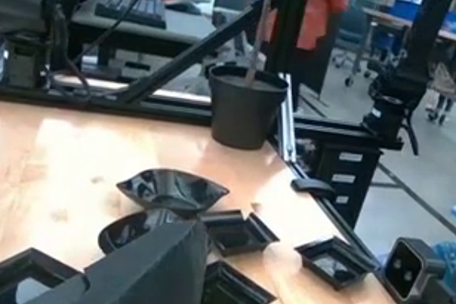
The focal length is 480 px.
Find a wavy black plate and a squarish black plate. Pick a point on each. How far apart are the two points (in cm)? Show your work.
Wavy black plate: pixel (178, 190), depth ≈ 47.8 cm
Squarish black plate: pixel (19, 278), depth ≈ 32.8 cm
Difference across the image ≈ 8.6 cm
Depth difference = 47.8 − 32.8 = 15.0 cm
Straight-line distance = √(difference across the image² + depth difference²) = √(8.6² + 15.0²) = 17.3 cm
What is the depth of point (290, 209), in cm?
56.2
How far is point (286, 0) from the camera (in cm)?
68.2
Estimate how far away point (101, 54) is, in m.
1.047
